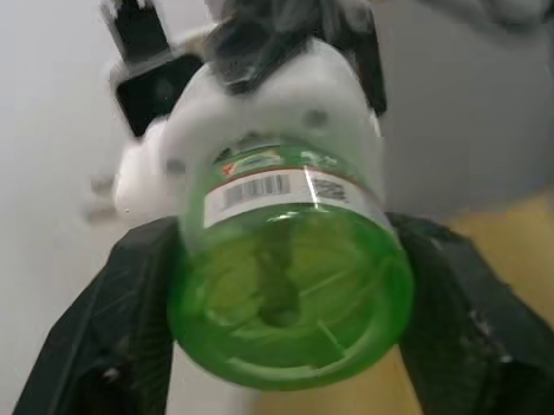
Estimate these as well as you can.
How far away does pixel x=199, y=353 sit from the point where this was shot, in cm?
8.4 centimeters
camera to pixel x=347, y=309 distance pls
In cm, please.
8.1 centimeters
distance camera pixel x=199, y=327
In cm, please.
8.1 centimeters
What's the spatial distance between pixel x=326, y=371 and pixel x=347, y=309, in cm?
1.4 centimeters
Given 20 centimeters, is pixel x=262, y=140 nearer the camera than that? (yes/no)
yes
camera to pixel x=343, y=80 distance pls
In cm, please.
11.2 centimeters
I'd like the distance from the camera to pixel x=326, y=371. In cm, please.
8.6 centimeters
